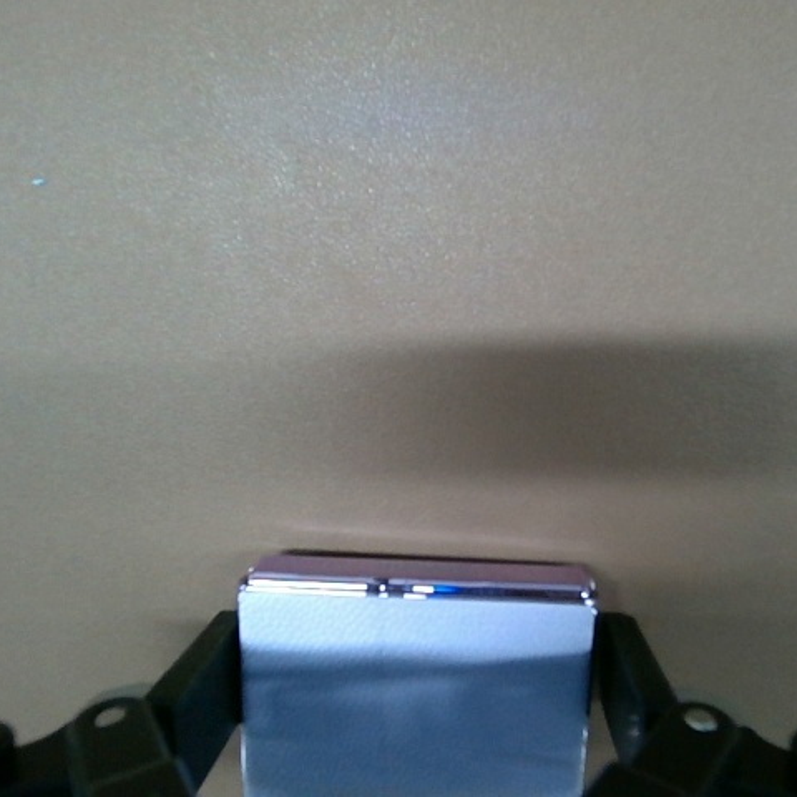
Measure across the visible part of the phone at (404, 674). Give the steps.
Physical size ≈ 7.3 cm
Opposite edges: (243, 674), (590, 674)
Size in the image = 590 − 243 = 347 px
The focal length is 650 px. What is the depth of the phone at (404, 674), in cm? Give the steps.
Distance = focal length × physical size ÷ size in the image = 650 × 7.3 ÷ 347 = 13.7 cm
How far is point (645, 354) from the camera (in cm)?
13.6
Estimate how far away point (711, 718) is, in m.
0.10
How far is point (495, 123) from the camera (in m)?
0.13
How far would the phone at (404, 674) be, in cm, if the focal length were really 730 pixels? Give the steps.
Distance = focal length × physical size ÷ size in the image = 730 × 7.3 ÷ 347 = 15.4 cm
